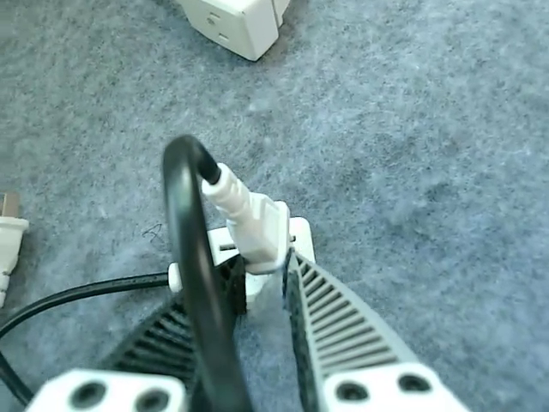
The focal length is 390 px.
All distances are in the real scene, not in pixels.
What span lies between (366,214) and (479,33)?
0.095m

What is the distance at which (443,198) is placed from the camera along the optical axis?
0.495 ft

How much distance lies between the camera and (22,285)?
0.176 meters

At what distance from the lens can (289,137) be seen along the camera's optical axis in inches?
6.76

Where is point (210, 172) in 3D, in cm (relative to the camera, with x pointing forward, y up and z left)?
(9.4, 0.8, 1.6)

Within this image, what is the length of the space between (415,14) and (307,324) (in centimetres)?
15.4

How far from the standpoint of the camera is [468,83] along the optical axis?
16.3 centimetres

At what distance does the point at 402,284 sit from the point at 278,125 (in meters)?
0.085

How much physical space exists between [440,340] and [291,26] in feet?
0.503

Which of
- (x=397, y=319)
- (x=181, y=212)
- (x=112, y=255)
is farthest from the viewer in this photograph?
(x=112, y=255)

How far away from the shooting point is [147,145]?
18.5cm

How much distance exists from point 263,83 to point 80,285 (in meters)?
0.123

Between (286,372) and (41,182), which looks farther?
(41,182)

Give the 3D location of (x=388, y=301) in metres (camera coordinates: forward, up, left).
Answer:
(0.144, -0.036, -0.042)

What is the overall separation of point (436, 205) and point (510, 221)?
0.086 ft

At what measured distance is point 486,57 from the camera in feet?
0.541

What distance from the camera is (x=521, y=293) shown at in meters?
0.136

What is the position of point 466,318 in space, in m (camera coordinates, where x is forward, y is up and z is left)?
(0.137, -0.040, -0.068)

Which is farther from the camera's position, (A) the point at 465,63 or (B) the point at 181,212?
(A) the point at 465,63

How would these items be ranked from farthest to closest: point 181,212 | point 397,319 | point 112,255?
point 112,255 > point 397,319 > point 181,212

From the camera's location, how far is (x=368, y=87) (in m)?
0.171

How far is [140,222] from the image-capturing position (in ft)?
0.570

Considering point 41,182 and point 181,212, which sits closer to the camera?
point 181,212
